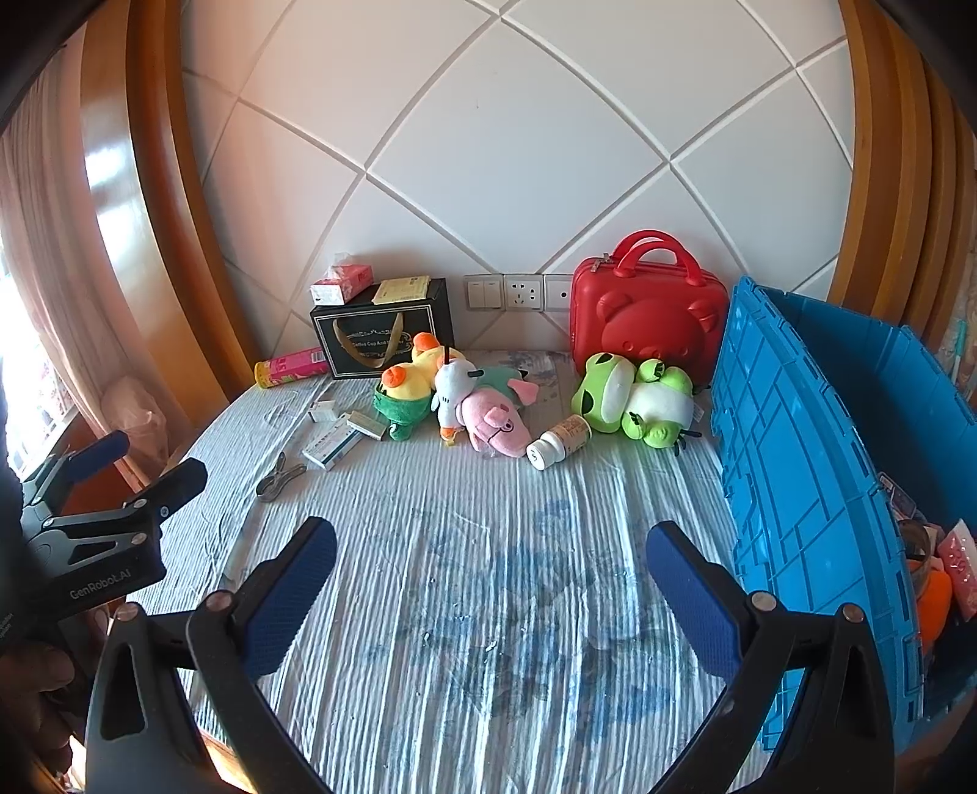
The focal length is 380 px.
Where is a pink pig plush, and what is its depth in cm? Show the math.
Position in the image: (490, 417)
Edges: (473, 392), (512, 457)
Apparent span = √((512 - 473)² + (457 - 392)²) = 76 px
Physical span ≈ 11.9 cm
Depth = focal length × physical span / apparent span = 380 × 11.9 / 76 = 59.5 cm
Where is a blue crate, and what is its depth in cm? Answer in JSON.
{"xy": [805, 371], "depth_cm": 26.8}
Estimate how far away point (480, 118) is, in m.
0.53
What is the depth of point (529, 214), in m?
0.65
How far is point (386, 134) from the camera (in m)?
0.56
